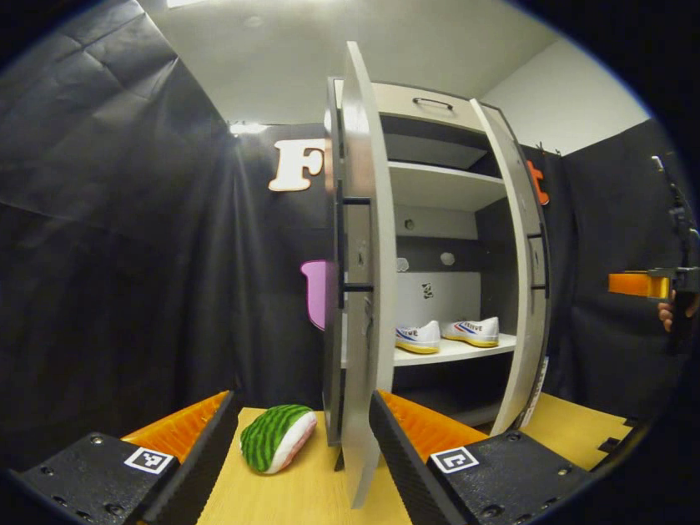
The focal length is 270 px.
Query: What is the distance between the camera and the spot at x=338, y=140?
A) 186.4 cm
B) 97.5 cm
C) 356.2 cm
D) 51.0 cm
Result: D)
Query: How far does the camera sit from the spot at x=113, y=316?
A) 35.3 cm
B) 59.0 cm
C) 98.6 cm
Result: A)
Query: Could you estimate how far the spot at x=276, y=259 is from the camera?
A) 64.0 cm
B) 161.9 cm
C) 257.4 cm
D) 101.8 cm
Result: D)
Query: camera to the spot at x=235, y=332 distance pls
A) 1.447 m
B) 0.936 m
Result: B)
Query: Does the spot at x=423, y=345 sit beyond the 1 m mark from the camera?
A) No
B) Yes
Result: A)
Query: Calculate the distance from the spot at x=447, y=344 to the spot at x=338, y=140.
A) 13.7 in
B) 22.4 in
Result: B)
